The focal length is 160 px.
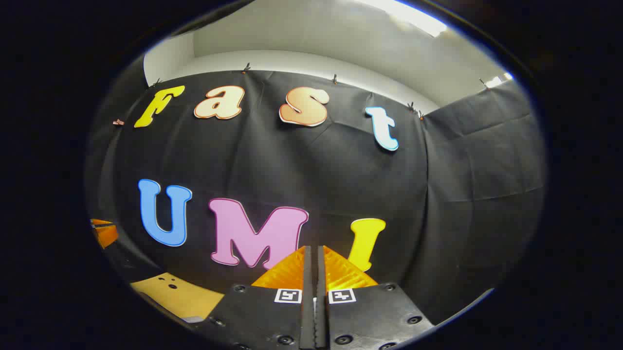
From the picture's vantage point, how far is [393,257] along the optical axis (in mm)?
555

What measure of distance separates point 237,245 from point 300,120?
0.566 meters

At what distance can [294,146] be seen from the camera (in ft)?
1.736

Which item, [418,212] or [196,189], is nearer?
[196,189]

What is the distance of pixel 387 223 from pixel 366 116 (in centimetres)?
53.6

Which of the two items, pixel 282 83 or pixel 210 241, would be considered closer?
pixel 210 241

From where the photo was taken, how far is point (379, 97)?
2.307 feet

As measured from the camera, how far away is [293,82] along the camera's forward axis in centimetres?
61.3

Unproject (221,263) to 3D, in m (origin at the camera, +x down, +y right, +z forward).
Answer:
(0.355, -0.337, 0.422)

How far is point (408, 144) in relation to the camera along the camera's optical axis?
2.133ft

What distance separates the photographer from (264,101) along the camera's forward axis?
0.562 m

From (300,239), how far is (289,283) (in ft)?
1.455

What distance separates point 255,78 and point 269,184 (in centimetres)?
59.5

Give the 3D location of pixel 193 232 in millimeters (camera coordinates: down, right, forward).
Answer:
(221, -430, 411)

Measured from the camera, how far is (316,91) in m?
0.612

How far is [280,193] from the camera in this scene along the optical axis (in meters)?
0.497

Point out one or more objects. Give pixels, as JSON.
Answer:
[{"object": "yellow desktop", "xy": [187, 300]}]
